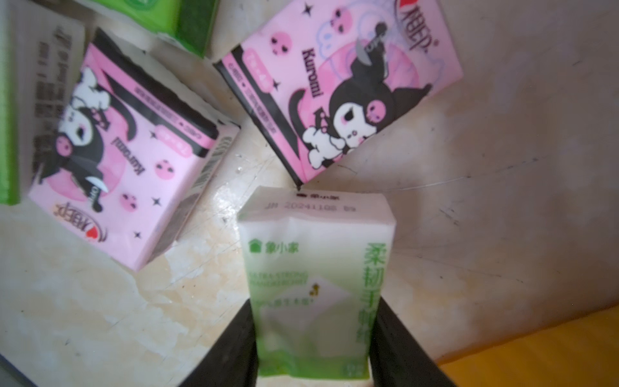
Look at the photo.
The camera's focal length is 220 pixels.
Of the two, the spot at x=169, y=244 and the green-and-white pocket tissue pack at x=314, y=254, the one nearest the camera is the green-and-white pocket tissue pack at x=314, y=254.
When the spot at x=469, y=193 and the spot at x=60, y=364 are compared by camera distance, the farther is the spot at x=60, y=364.
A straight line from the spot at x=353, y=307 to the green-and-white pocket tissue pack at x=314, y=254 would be 25 millimeters long.
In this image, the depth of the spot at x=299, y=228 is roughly 71 millimeters.
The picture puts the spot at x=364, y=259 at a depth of 75 millimeters.
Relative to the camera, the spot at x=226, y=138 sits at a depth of 89 millimeters.
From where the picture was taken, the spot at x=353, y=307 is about 80 millimeters away.
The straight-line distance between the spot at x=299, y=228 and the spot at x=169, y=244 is 80 millimeters.
